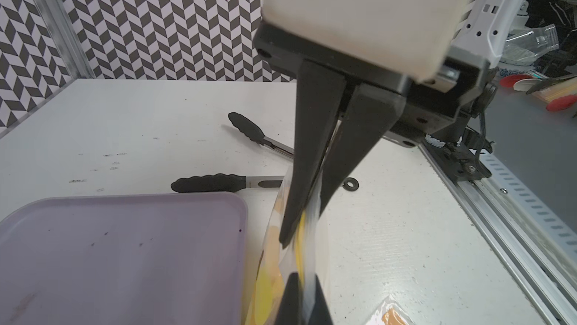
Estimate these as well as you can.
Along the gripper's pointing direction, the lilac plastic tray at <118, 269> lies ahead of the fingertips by 10.9 cm.
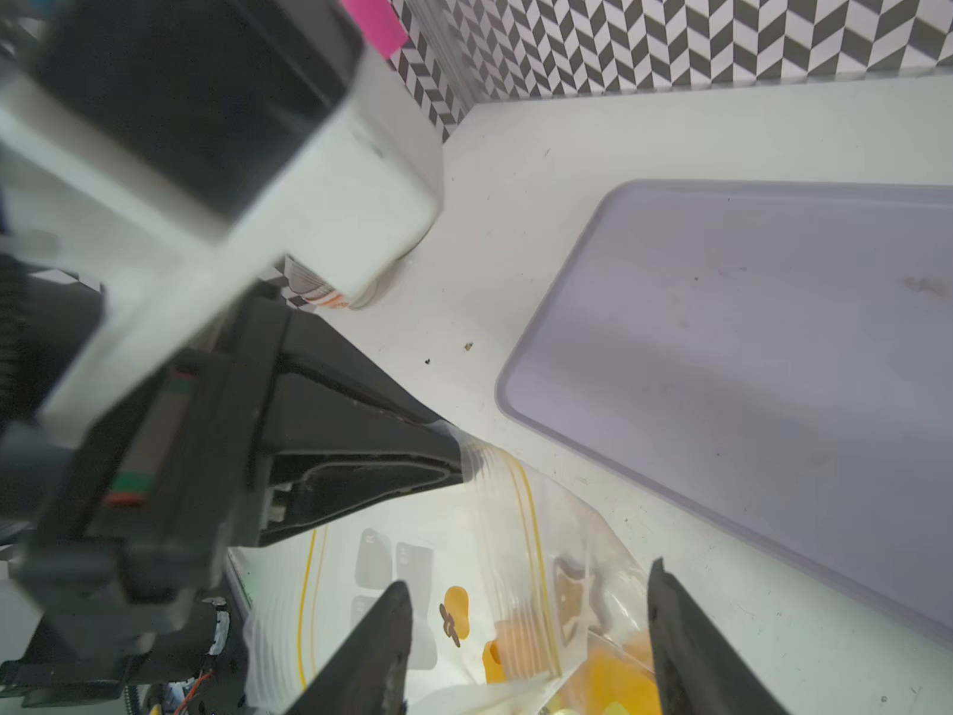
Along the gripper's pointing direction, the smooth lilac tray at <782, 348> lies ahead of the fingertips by 19.9 cm.
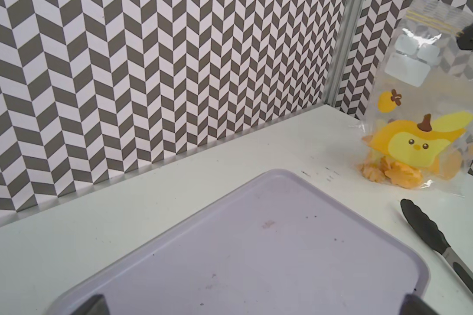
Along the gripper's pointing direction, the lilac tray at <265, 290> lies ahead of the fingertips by 16.4 cm.
